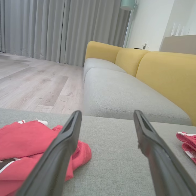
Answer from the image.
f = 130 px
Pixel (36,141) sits 8.1 in from the camera.
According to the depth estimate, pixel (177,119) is 25.5 in from the camera.
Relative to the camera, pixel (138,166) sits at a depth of 9.5 in.
